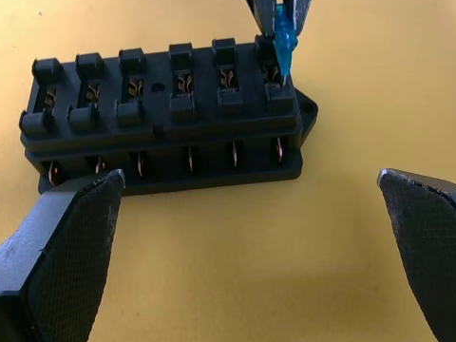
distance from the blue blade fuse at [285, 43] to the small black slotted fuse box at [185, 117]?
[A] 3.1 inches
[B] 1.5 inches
[B] 1.5 inches

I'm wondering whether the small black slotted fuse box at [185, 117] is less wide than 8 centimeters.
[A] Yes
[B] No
[A] Yes

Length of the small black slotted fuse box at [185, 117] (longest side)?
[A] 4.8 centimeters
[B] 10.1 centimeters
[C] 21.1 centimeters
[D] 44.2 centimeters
[B] 10.1 centimeters

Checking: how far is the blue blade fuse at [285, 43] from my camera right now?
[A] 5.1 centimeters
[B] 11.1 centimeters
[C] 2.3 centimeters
[B] 11.1 centimeters

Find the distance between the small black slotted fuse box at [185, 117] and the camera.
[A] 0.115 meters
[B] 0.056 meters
[A] 0.115 meters

